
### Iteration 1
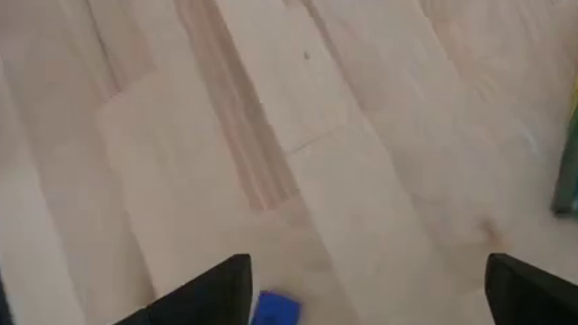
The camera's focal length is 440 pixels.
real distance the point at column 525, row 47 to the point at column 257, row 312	17.7 cm

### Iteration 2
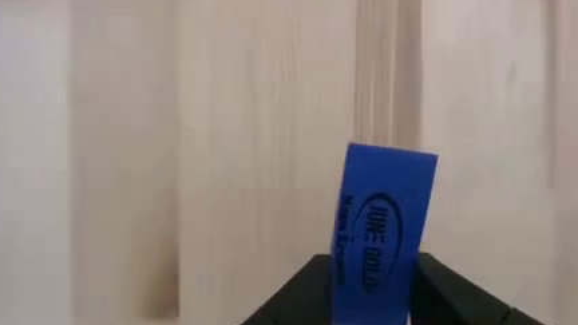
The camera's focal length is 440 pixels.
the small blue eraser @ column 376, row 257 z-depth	9.7 cm
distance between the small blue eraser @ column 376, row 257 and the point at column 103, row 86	13.8 cm
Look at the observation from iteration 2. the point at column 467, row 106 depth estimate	15.3 cm

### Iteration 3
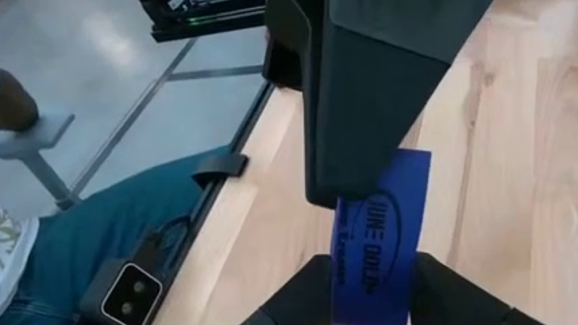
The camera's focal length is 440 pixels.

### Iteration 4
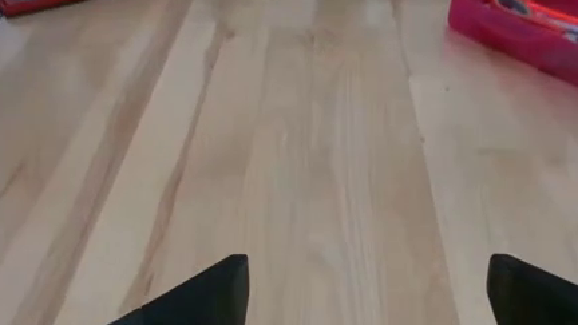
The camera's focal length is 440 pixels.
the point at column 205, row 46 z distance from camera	45.4 cm
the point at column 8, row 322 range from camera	24.8 cm
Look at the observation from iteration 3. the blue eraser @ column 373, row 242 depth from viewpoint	9.7 cm
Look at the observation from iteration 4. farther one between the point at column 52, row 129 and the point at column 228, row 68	The point at column 228, row 68
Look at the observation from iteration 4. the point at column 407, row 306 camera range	25.1 cm
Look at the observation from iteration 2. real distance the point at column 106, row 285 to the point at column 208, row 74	9.5 cm
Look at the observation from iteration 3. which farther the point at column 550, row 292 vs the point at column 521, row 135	The point at column 521, row 135
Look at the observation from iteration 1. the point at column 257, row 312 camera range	20.6 cm
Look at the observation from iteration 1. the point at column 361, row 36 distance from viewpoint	22.0 cm
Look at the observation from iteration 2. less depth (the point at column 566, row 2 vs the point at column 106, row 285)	The point at column 566, row 2
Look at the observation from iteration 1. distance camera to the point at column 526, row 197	18.3 cm
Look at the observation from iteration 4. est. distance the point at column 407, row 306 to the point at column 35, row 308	21.7 cm
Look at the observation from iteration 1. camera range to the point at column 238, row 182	22.7 cm
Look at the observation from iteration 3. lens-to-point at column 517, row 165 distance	31.7 cm
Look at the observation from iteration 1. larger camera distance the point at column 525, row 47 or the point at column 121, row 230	The point at column 121, row 230
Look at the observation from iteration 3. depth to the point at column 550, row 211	28.1 cm
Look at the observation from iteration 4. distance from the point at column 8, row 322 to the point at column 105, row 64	25.5 cm
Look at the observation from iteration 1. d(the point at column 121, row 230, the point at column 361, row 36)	16.5 cm
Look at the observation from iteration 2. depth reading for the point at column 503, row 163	14.9 cm
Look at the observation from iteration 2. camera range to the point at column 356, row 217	9.7 cm
